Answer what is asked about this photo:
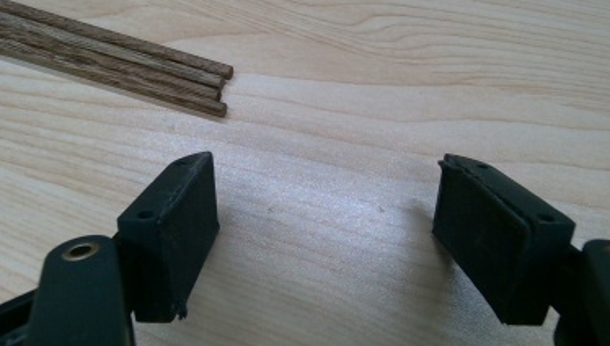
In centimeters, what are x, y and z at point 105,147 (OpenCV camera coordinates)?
(-6.8, -0.9, 11.9)

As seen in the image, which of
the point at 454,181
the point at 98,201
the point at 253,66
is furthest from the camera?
the point at 253,66

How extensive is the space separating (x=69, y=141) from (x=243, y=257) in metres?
0.074

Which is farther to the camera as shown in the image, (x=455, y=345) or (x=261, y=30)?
(x=261, y=30)

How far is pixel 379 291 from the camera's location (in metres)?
0.103

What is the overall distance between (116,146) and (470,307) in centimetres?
12.3

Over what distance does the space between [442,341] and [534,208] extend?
48 millimetres

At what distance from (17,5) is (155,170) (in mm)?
103

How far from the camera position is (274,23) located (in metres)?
0.148

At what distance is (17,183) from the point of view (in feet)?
0.368

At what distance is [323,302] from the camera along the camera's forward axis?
101 millimetres

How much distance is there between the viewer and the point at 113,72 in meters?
0.130

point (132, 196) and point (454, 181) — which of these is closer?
point (454, 181)

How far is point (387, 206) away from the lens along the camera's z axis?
0.374 ft

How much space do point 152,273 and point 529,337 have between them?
0.097 metres

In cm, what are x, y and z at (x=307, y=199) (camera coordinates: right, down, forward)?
(0.1, 0.9, 11.4)

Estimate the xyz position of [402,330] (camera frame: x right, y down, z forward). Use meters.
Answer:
(0.027, 0.043, 0.098)

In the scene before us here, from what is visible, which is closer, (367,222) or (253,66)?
(367,222)

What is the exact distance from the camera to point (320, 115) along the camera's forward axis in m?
0.128

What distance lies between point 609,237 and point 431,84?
0.076 metres

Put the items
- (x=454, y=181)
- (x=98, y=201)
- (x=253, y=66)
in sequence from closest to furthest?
(x=454, y=181) < (x=98, y=201) < (x=253, y=66)

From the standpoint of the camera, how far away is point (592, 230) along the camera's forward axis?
0.113 m

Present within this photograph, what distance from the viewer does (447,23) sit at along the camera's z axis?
0.497 feet
